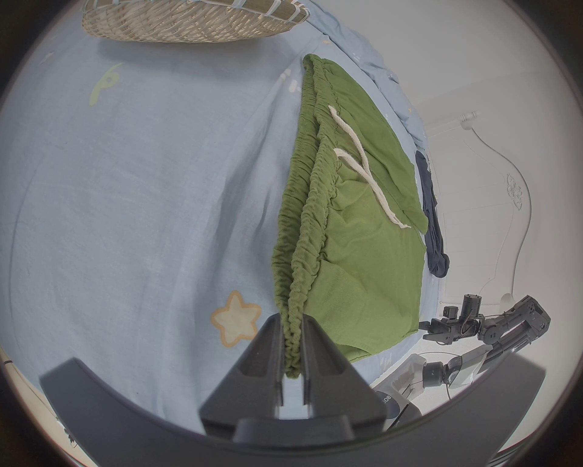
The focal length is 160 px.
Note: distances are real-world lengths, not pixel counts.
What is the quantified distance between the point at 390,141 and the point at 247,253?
0.822ft

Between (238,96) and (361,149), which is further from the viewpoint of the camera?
(361,149)

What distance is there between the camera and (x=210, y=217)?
0.298 ft

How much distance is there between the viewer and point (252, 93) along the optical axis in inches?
4.49

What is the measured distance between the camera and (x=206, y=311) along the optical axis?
0.083 metres

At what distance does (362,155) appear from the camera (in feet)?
0.499

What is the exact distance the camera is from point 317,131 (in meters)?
0.132

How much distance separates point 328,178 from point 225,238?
86 millimetres

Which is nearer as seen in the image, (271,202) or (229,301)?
(229,301)

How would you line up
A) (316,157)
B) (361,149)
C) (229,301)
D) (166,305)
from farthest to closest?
(361,149) > (316,157) > (229,301) > (166,305)

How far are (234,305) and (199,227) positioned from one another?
54 mm

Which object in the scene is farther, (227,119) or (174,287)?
(227,119)

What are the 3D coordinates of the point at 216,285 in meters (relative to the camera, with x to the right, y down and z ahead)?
(-0.046, 0.032, 0.089)

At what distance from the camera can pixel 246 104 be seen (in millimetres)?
110

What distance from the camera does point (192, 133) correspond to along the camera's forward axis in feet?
0.281

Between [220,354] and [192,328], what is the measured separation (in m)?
0.027

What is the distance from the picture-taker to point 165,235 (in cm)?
7.5

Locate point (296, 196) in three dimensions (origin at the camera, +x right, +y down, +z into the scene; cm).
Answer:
(0.4, -2.6, 11.0)

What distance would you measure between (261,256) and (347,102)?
8.21 inches

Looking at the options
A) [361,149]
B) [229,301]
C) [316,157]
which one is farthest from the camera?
[361,149]

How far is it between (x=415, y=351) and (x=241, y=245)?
0.678 meters

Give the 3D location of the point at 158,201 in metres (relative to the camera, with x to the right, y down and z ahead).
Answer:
(-0.077, -0.019, 0.074)

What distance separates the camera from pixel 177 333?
0.070m
